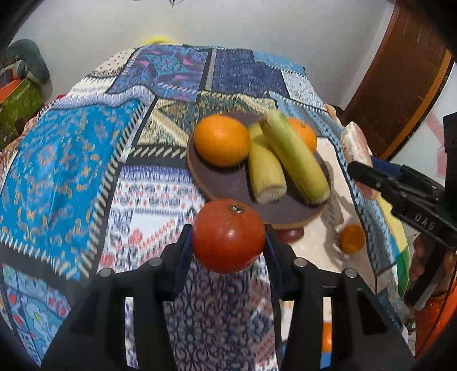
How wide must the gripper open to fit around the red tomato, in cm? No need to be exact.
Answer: 4 cm
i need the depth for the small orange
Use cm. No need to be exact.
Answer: 17 cm
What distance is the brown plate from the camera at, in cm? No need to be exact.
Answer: 19 cm
